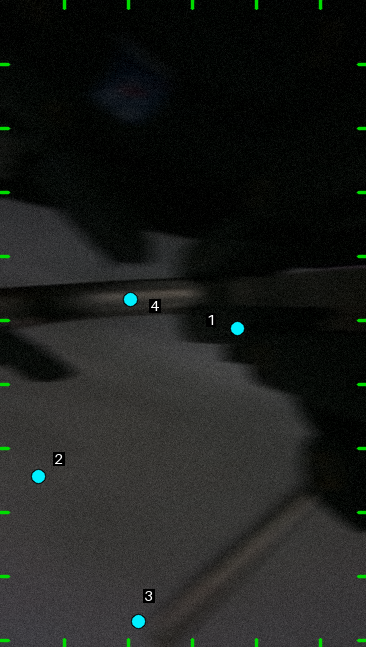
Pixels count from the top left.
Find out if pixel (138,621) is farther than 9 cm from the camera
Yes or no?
yes
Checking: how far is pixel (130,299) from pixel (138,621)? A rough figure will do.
16 cm
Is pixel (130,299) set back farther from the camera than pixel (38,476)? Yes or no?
no
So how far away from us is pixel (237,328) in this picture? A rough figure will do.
7 cm
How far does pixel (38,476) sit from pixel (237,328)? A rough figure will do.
15 cm
